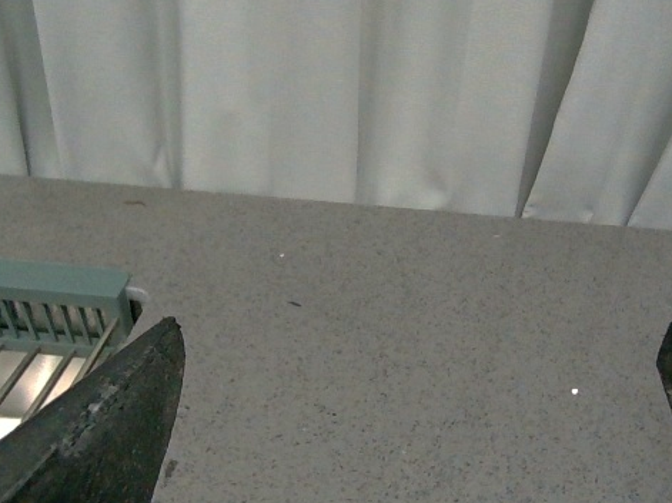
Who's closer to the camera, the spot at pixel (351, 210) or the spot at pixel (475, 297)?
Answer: I'd say the spot at pixel (475, 297).
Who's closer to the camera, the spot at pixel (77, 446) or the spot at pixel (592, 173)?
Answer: I'd say the spot at pixel (77, 446).
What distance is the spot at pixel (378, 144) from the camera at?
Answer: Roughly 0.612 m.
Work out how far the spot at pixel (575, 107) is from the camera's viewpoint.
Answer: Maybe 0.551 m.
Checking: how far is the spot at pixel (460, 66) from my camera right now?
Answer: Estimated at 0.551 m.
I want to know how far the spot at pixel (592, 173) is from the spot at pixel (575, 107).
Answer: 0.090 m or so.
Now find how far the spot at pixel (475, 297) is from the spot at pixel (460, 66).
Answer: ~0.227 m
